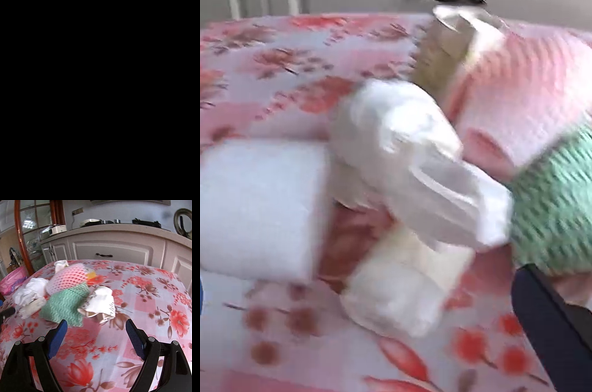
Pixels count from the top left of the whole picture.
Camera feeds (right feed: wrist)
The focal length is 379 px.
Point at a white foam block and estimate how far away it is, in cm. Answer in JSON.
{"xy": [251, 210], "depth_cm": 16.6}
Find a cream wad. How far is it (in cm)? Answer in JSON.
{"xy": [402, 282], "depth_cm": 16.0}
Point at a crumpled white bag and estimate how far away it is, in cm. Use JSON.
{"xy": [407, 154], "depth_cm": 15.2}
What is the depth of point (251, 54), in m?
0.41
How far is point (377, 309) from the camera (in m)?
0.15
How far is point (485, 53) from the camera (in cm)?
23.2
